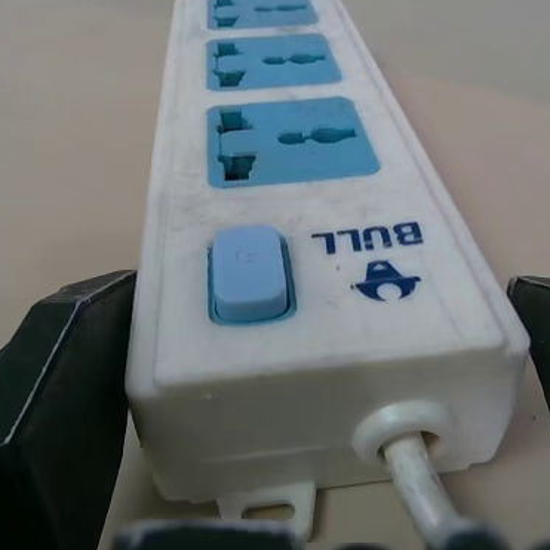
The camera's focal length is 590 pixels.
Question: Check whether the width of the strip is under 1in. Write 1 for yes and 0 for no.
Answer: 0

